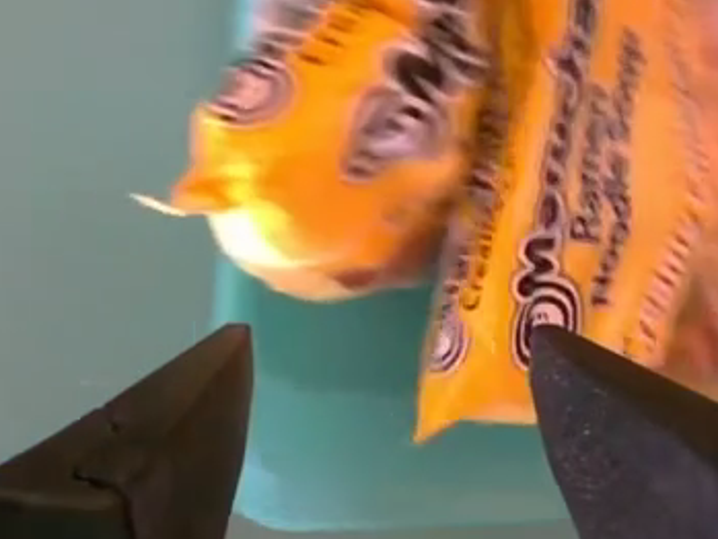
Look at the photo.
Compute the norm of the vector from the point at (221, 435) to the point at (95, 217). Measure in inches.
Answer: I get 5.0 in.
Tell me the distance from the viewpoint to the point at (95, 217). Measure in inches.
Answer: It's about 7.5 in away.
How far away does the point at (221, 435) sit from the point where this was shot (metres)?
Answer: Close to 0.087 m.
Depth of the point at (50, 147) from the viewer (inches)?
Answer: I'd say 7.3 in.
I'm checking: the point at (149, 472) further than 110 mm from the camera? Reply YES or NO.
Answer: NO
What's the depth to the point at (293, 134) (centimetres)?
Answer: The point at (293, 134) sits about 12.8 cm away.
